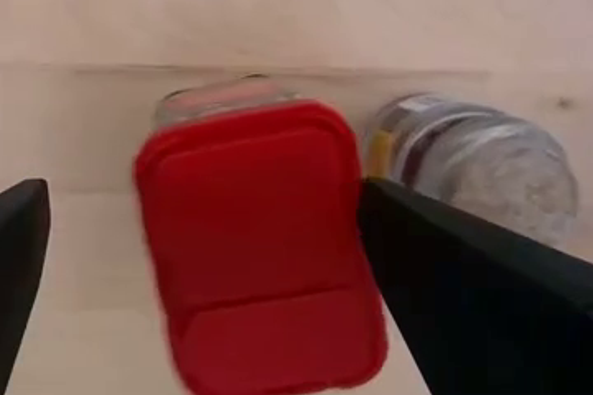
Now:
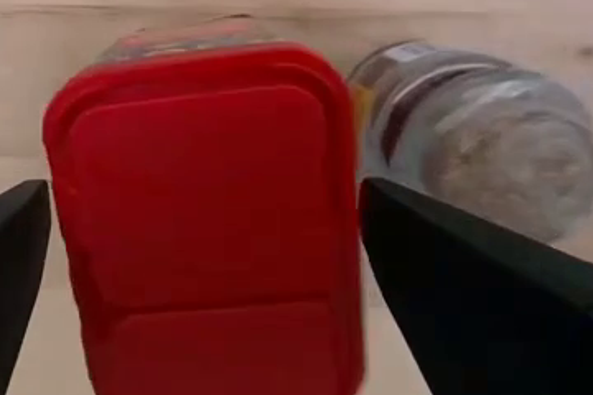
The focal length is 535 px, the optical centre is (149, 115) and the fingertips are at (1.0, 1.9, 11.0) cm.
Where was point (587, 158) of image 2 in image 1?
[565, 184]
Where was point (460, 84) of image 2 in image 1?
[463, 128]
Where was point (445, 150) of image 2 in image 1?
[456, 178]
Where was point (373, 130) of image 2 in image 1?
[395, 164]
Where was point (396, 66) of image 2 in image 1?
[410, 115]
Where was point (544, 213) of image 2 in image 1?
[535, 225]
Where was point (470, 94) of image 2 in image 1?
[472, 136]
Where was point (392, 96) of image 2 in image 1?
[410, 138]
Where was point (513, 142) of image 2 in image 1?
[507, 171]
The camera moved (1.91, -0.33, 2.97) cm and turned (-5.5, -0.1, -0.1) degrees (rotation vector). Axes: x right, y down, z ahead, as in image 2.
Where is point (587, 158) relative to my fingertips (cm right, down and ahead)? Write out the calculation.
Match in image 1: (565, 184)
Lens distortion: small
With the camera's turn undone = (565, 184) rotated by (5.5, 0.1, 0.1) degrees = (563, 133)
Disparity in y = 133 − 158 = -25 px
Pixels from centre = 133 − 115 = 18 px
Depth = (focal length × move down − pixels from centre × move ahead) / disparity = (535 × (-0.33) − 18 × 2.97) / (-25) = (-176.55 − 53.46) / (-25) = -230.01 / (-25) = 9.2 cm
Right of the camera = (x − centre x) × depth / focal length = (587 − 149) × 9.2 / 535 = 7.5 cm
Down from the camera = (y − centre y) × depth / focal length = (158 − 115) × 9.2 / 535 = 0.7 cm
From the fingertips = (right, down, depth) − fingertips = (7.5, 0.7, 9.2) − (1.0, 1.9, 11.0) = (6.5, -1.2, -1.8) cm
Is that point where the fingertips would close? no
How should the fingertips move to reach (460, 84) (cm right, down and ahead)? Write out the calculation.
Match in image 1: (463, 128)
Lens distortion: small
With the camera's turn undone = (463, 128) rotated by (5.5, 0.1, 0.1) degrees = (465, 77)
Disparity in y = 77 − 84 = -7 px, too small to triangulate
Estimated depth ≈ 10.5 cm
Right of the camera = (x − centre x) × depth / focal length = (460 − 149) × 10.5 / 535 = 6.1 cm
Down from the camera = (y − centre y) × depth / focal length = (84 − 115) × 10.5 / 535 = -0.6 cm
From the fingertips = (right, down, depth) − fingertips = (6.1, -0.6, 10.5) − (1.0, 1.9, 11.0) = (5.1, -2.5, -0.5) cm
Is that point where the fingertips would close? no
